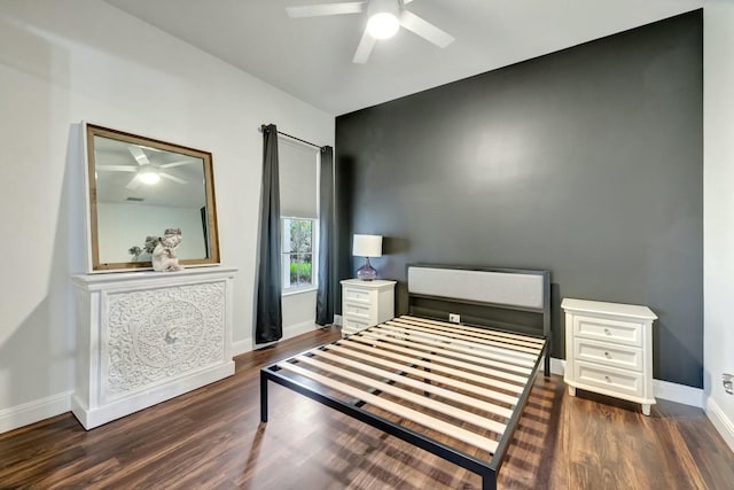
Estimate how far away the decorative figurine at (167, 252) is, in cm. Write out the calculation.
Endpoints: (167, 229), (167, 271)
Physical size ≈ 32.7 cm
Apparent size = 271 − 229 = 42 px
Focal length ≈ 310 px
Depth = focal length × physical size / apparent size = 310 × 32.7 / 42 = 241.4 cm
